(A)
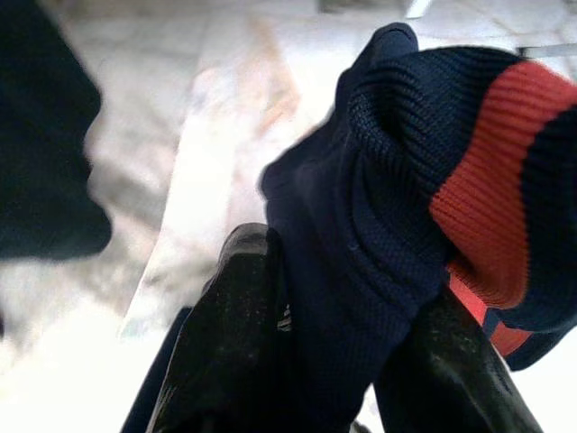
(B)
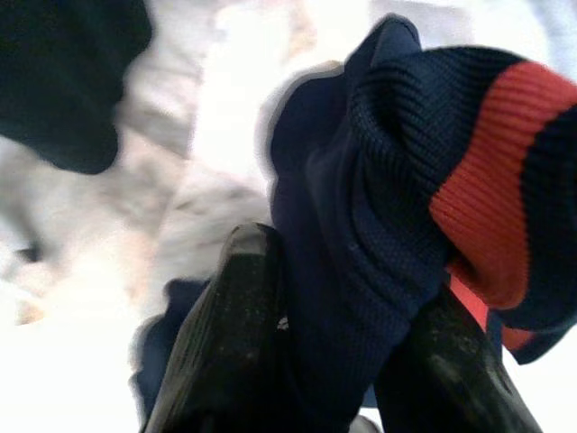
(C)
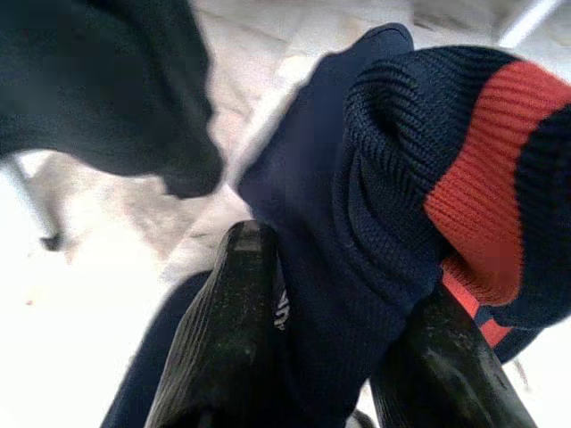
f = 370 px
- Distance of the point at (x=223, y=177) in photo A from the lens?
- 67 cm.
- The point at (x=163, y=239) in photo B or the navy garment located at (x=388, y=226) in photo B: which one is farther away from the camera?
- The point at (x=163, y=239) in photo B.
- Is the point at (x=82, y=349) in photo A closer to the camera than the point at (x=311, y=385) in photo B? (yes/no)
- No.
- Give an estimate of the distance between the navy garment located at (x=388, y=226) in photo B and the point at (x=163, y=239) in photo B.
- 67 cm.
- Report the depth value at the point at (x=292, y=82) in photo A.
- 71 cm.
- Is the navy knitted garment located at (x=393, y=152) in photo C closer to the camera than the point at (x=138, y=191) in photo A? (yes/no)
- Yes.
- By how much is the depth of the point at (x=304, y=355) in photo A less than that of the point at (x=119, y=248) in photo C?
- 57 cm.
